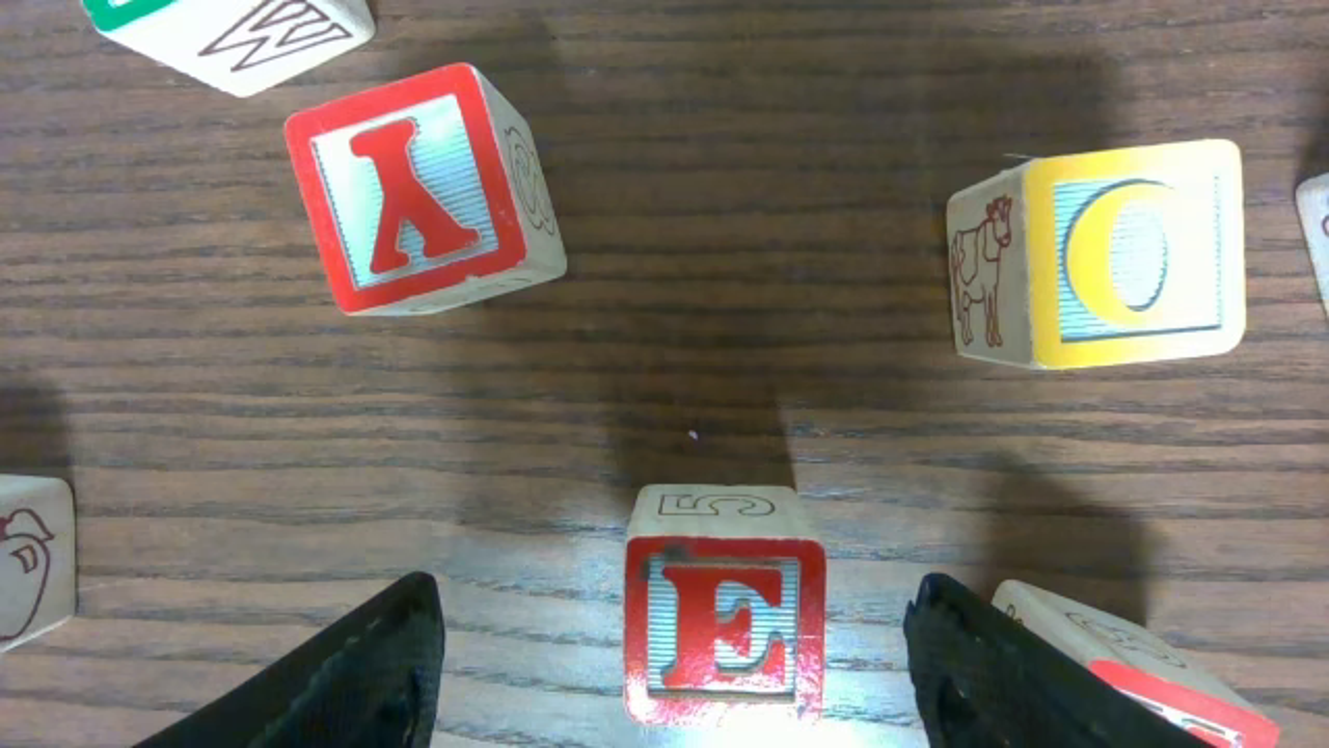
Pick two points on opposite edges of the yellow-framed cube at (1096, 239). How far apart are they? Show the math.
Physical span ≈ 3.0 cm
Edges: (1089, 152), (1108, 365)
Span in pixels = √((1108 - 1089)² + (365 - 152)²) = 214 px
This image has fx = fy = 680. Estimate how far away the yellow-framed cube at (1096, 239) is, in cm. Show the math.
Distance from the camera = focal length · physical span / span in pixels = 680 · 3.0 / 214 = 9.5 cm
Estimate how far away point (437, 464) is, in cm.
13.1
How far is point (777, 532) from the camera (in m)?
0.101
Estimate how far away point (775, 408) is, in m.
0.127
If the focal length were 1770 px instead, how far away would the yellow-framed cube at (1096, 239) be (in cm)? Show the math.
Distance from the camera = focal length · physical span / span in pixels = 1770 · 3.0 / 214 = 24.8 cm
